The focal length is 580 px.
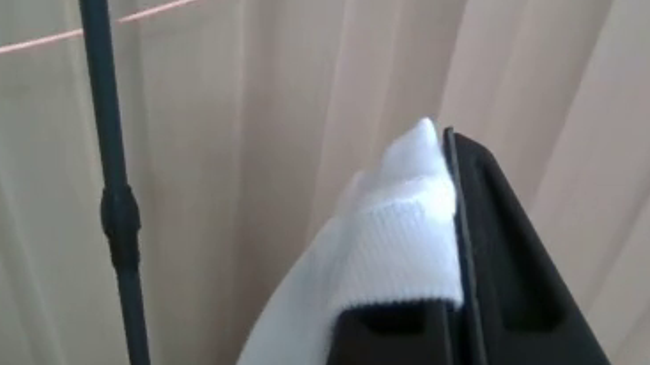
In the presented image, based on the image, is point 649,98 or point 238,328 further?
point 238,328

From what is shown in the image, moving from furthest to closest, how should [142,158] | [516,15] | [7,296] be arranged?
[7,296], [142,158], [516,15]

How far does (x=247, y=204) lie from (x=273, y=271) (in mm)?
139

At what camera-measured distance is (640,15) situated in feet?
2.32

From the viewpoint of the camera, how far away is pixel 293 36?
0.75 metres

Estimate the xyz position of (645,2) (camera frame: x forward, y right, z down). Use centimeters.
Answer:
(69.6, 41.2, -23.1)

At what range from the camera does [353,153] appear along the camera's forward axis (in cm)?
86.4

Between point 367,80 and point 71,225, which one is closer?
point 367,80

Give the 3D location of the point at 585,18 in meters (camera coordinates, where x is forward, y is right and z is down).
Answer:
(0.712, 0.337, -0.212)

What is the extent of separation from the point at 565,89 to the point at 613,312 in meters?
0.55

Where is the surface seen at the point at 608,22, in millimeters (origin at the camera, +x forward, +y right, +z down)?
(715, 370, -209)

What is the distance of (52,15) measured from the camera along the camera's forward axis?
0.76 m

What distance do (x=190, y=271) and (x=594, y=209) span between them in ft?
2.24

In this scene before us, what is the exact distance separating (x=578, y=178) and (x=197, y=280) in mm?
660

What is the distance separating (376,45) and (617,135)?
1.284 feet

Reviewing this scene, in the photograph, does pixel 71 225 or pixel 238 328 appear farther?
pixel 238 328

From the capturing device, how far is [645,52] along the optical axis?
0.74m

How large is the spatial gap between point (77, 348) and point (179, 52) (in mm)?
659

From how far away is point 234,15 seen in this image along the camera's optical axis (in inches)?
29.85

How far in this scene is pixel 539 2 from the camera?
27.57 inches

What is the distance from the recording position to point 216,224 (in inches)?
38.39

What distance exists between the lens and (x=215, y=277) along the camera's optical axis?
105.6 cm

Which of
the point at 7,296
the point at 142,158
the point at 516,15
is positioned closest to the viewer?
the point at 516,15
